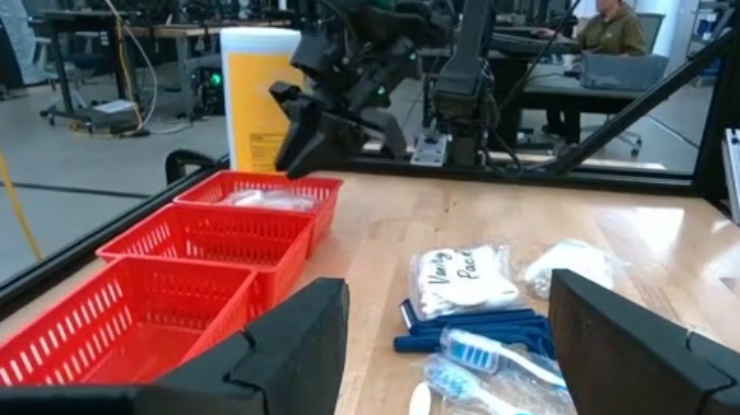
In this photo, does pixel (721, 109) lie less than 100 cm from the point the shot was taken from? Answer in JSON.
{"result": true}
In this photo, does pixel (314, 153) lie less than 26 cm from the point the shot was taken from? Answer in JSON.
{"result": false}
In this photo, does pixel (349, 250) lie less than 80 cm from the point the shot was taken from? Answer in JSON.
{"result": true}
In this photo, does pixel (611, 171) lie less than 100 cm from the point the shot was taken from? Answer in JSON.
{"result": true}
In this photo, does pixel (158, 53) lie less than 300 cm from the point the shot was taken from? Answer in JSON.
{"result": false}
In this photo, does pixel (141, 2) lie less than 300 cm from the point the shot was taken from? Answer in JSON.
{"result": false}
